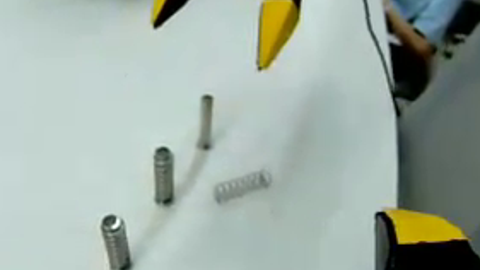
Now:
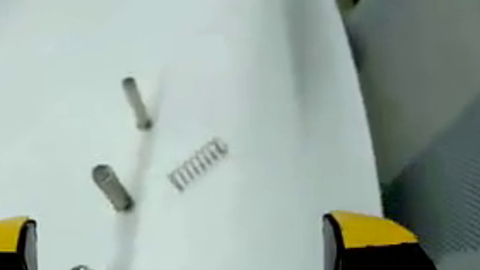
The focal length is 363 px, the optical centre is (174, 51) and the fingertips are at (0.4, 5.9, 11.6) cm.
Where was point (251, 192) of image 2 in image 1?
[287, 222]
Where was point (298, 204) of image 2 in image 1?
[328, 245]
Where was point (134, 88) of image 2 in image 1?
[209, 105]
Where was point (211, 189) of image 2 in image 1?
[249, 210]
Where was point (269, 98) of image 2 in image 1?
[317, 156]
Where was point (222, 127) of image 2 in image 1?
[271, 165]
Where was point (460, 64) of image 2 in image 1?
out of view
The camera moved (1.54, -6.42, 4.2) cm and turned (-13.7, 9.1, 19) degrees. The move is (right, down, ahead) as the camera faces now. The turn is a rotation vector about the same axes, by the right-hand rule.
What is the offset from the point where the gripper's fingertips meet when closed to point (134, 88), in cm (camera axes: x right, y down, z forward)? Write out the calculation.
Same point in image 1: (209, 105)
Lens distortion: small
With the camera's turn undone = (209, 105) rotated by (13.7, -9.1, -19) degrees = (153, 14)
Shift in y = 14 - 88 = -74 px
Pixels from centre = 14 - 51 = -37 px
Depth = (focal length × move down - pixels from centre × move ahead) / shift = (363 × (-6.42) - (-37) × 4.2) / (-74) = (-2330.46 - (-155.4)) / (-74) = -2175.06 / (-74) = 29.4 cm
Right of the camera = (x - centre x) × depth / focal length = (134 - 174) × 29.4 / 363 = -3.2 cm
Down from the camera = (y - centre y) × depth / focal length = (88 - 51) × 29.4 / 363 = 3.0 cm
From the fingertips = (right, down, depth) - fingertips = (-3.2, 3.0, 29.4) - (0.4, 5.9, 11.6) = (-3.6, -2.9, 17.8) cm
Would closing now pinch that exact spot? no
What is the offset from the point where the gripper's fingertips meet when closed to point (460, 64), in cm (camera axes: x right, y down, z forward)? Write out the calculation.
Same point in image 1: out of view, so can't triangulate
Estimated depth ≈ 22.5 cm
Right of the camera ≈ 23.0 cm
Down from the camera ≈ 1.0 cm
From the fingertips = (right, down, depth) - fingertips = (23.0, 1.0, 22.5) - (0.4, 5.9, 11.6) = (22.6, -4.9, 10.9) cm
Would closing now pinch that exact spot? no
